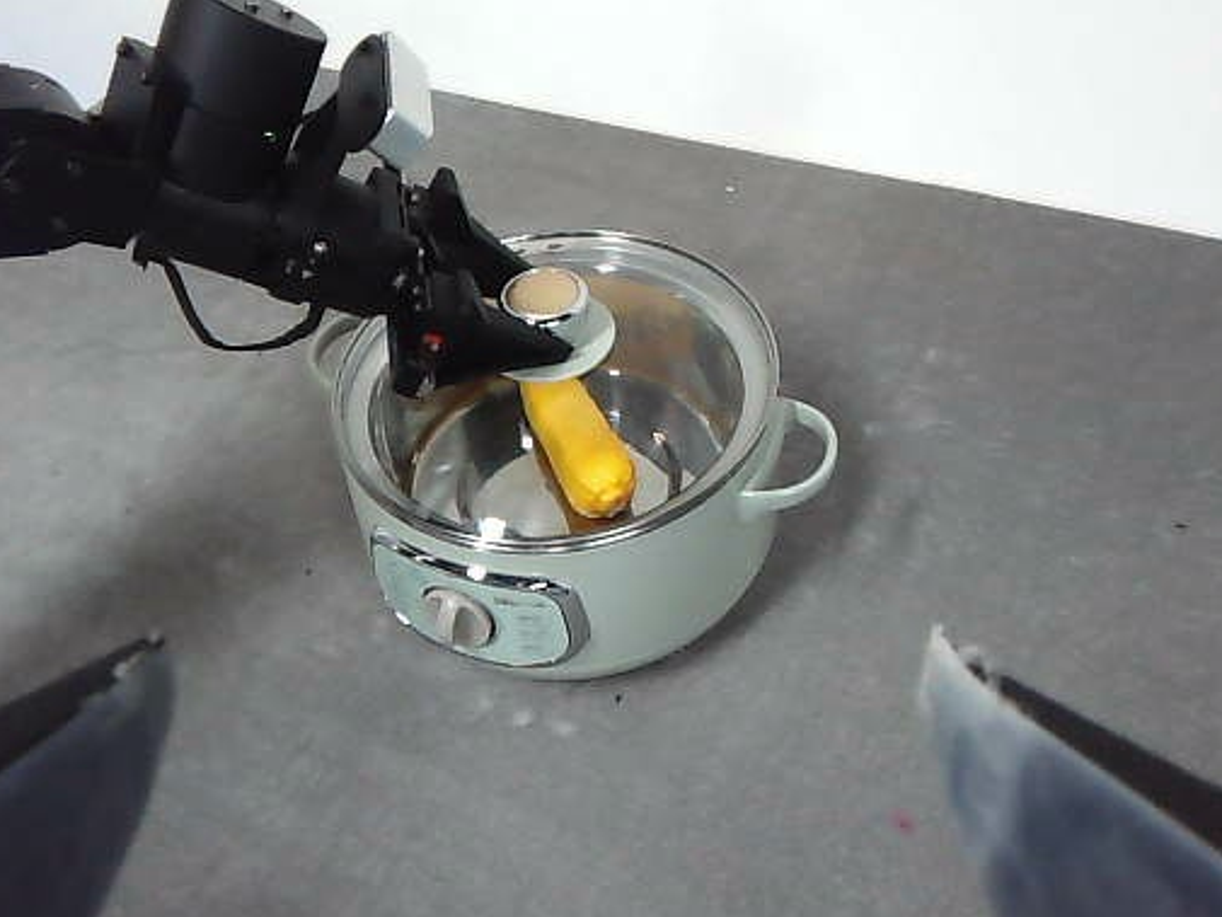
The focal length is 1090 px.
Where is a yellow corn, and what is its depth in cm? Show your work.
Location: (586, 453)
Edges: (548, 458), (612, 427)
Apparent span = √((612 − 548)² + (458 − 427)²) = 71 px
True span ≈ 3.9 cm
Distance from the camera = focal length × true span / apparent span = 1090 × 3.9 / 71 = 59.9 cm
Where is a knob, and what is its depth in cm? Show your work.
Location: (458, 618)
Edges: (425, 608), (491, 630)
Apparent span = √((491 − 425)² + (630 − 608)²) = 70 px
True span ≈ 3.6 cm
Distance from the camera = focal length × true span / apparent span = 1090 × 3.6 / 70 = 56.1 cm
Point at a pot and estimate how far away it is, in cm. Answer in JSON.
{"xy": [538, 591], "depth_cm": 51.7}
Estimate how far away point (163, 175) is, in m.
0.42
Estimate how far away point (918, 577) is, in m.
0.63
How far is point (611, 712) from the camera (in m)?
0.59
